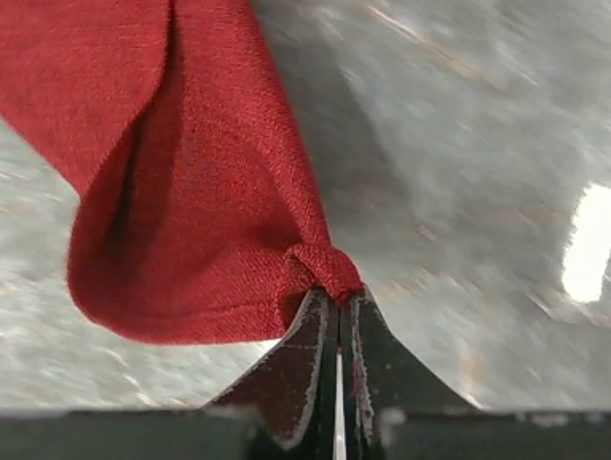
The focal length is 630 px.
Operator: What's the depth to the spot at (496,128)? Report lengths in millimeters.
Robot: 183 mm
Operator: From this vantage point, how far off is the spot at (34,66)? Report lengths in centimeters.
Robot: 21.5 cm
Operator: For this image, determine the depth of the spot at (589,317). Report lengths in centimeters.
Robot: 18.3 cm
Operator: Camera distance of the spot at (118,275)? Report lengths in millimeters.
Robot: 209 mm
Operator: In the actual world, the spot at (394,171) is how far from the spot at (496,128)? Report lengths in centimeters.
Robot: 3.4 cm
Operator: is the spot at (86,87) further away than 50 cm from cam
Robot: no
